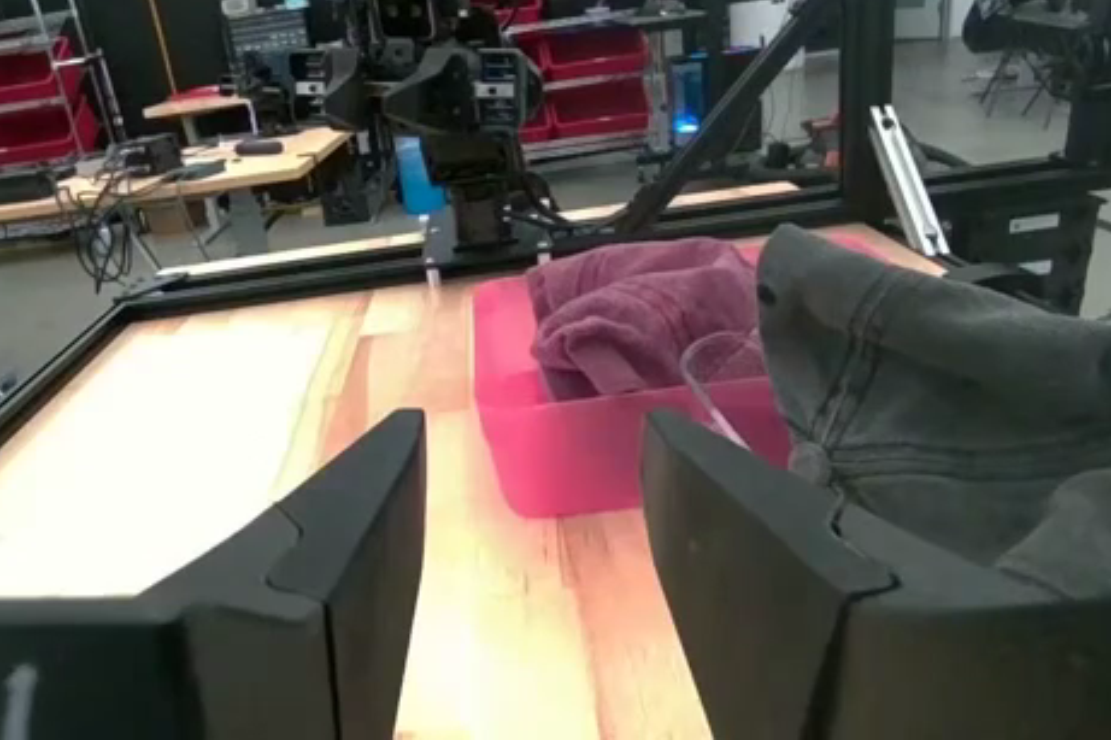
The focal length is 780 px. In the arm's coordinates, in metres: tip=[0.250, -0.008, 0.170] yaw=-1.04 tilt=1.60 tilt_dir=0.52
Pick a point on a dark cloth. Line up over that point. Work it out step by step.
Dark cloth: at (1015, 425)
Going straight down, the gripper lands: below the image
Error right in the image: about 0.160 m
Error up in the image: about 0.130 m
Image right, in the arm's axes = (cos(yaw), sin(yaw)) = (cos(-1.04), sin(-1.04)) = (0.506, -0.862)
Image up, in the arm's axes = (-sin(yaw), cos(yaw)) = (0.862, 0.506)
Move = error right * image right + error up * image up = 0.160 * (0.506, -0.862) + 0.130 * (0.862, 0.506) = (0.193, -0.072) m
Target = tip + move = (0.250, -0.008) + (0.193, -0.072) = (0.443, -0.080) m
Length of the move = sqrt(0.193^2 + (-0.072)^2) = 0.206 m
Lined up before moving (within 0.02 m)? 0.206 >= 0.02, so no
